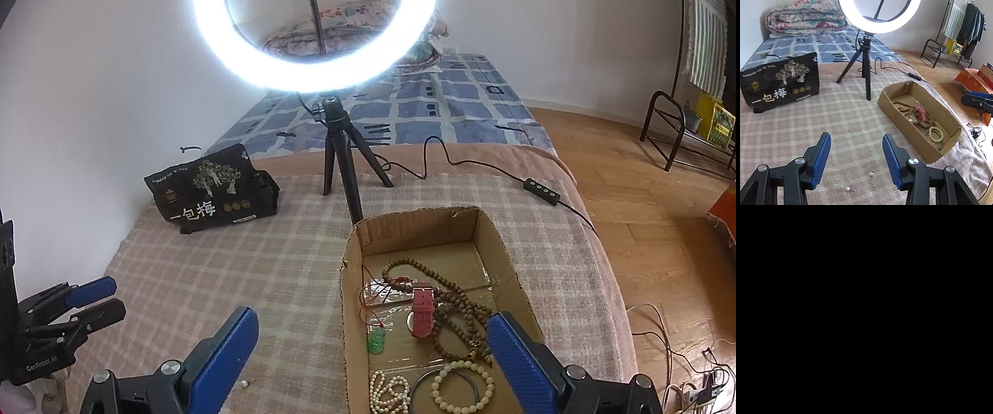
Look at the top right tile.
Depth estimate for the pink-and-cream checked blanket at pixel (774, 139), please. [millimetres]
256 mm
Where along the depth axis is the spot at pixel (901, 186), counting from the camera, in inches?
2.6 in
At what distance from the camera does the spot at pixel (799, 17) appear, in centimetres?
77.4 cm
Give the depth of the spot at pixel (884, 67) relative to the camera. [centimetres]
63.2 cm
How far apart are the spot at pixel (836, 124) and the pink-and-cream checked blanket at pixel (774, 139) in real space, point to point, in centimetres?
17.1 cm
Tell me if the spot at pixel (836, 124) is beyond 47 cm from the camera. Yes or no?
no
